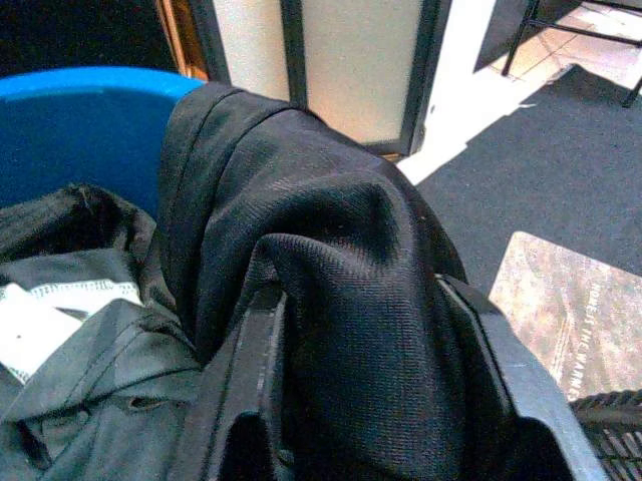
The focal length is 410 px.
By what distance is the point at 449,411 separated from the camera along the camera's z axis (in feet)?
0.253

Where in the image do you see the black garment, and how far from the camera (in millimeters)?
(331, 229), 99 millimeters

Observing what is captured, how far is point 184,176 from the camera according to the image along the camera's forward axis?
151 mm

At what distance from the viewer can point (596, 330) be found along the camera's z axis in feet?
2.582

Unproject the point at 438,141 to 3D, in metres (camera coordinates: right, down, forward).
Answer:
(0.326, -0.261, 1.125)

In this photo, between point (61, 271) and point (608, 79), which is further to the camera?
point (608, 79)

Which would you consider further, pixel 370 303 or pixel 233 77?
pixel 233 77

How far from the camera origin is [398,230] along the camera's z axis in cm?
9.0

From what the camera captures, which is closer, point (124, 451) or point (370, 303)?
point (370, 303)

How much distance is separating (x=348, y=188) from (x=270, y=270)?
27mm

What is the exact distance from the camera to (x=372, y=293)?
0.081 m

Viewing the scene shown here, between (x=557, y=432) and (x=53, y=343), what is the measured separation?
7.21 inches

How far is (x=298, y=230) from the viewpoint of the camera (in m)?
0.102

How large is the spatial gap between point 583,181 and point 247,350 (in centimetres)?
117.3

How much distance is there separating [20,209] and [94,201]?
34 millimetres

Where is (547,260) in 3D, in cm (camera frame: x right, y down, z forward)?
(49.5, 5.3, 88.7)

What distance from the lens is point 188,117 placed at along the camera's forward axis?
0.152 m

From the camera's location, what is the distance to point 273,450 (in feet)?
0.225
